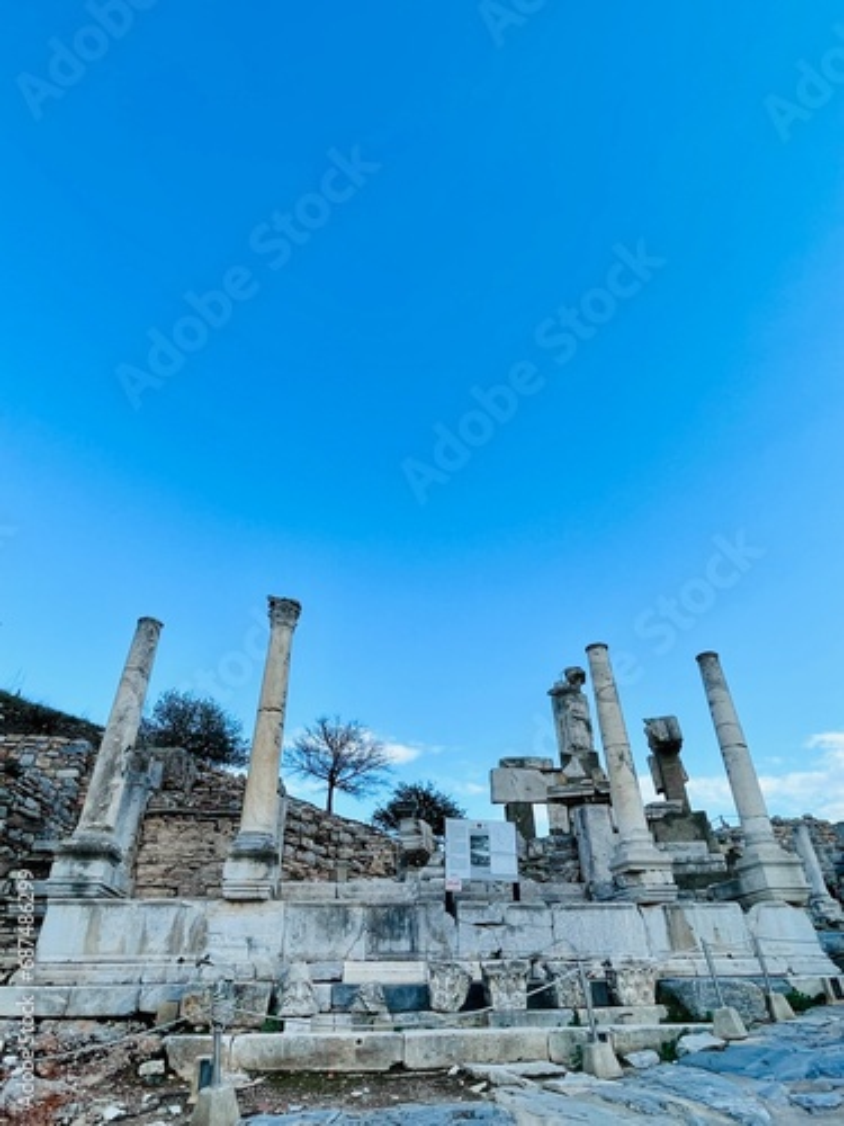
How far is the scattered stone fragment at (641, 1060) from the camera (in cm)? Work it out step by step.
Edge pixels: (626, 1063), (659, 1055)
True size ≈ 27.8 cm
Apparent size = √((659 − 626)² + (1063 − 1055)²) = 34 px
Focal length ≈ 660 px
Distance = focal length × true size ÷ apparent size = 660 × 27.8 ÷ 34 = 539.6 cm
